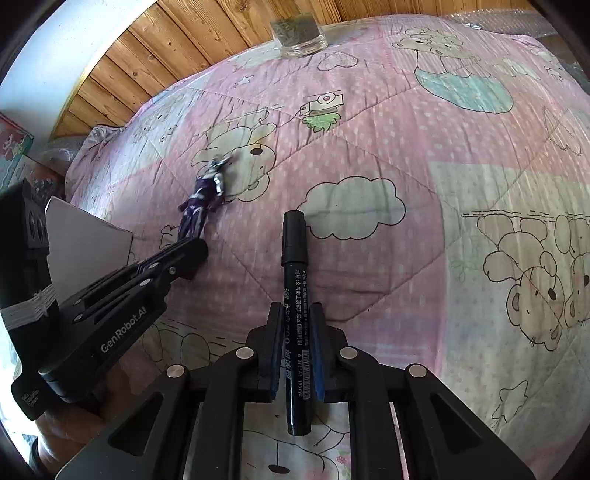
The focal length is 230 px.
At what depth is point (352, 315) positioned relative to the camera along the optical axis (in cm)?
11.8

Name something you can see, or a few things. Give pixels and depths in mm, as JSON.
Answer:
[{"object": "black marker pen", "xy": [294, 255], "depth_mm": 129}]

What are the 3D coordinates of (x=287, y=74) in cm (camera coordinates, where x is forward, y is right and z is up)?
(21.1, -0.9, 21.0)

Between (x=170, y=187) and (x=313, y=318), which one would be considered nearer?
(x=313, y=318)

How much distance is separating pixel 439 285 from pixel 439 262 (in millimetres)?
13

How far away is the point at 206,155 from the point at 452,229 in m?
0.227

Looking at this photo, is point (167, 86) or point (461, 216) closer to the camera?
point (461, 216)

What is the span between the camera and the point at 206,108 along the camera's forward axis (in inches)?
9.85

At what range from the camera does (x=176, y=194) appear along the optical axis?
0.685 feet

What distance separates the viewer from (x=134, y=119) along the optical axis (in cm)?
41.3

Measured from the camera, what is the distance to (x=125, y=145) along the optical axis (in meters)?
0.367

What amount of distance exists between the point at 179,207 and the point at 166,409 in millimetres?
189

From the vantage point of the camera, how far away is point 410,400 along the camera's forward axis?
0.181 ft

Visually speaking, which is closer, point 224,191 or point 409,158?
point 409,158

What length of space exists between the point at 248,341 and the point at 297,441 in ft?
0.272

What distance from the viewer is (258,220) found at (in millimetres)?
159

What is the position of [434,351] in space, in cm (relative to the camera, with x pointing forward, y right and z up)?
(9.5, 7.4, -5.4)

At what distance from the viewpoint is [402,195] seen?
126 mm
